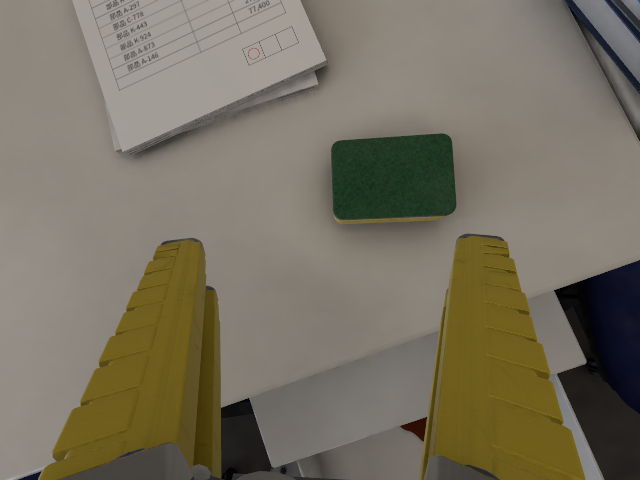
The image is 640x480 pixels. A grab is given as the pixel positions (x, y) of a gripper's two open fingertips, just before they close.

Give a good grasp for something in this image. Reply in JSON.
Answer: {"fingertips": [[376, 136], [391, 236]]}

